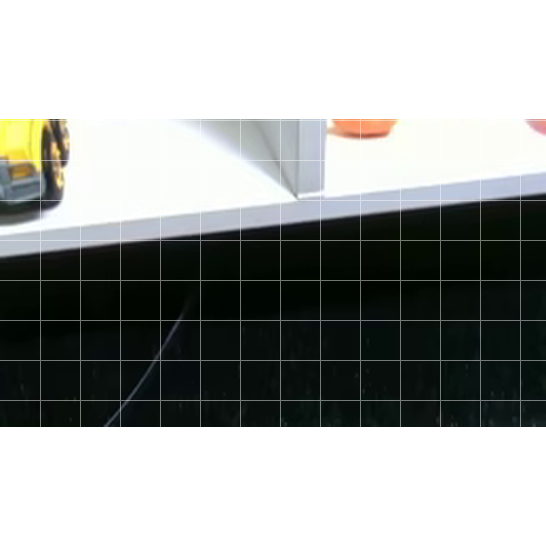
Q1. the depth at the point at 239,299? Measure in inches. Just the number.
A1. 15.6

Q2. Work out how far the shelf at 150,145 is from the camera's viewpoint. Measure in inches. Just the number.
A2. 14.2

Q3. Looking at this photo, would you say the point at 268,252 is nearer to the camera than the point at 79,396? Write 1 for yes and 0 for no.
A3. 0

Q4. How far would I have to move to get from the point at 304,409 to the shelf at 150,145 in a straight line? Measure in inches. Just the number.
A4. 6.2

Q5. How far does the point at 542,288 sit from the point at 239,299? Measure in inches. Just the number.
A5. 6.7

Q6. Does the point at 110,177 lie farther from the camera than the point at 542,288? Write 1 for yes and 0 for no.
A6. 0

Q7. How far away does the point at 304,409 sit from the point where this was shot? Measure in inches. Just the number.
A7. 12.8

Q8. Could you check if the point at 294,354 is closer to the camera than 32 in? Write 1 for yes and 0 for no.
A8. 1

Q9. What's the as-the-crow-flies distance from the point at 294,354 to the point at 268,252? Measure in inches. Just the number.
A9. 3.9

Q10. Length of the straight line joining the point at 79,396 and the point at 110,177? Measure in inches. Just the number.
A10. 4.3

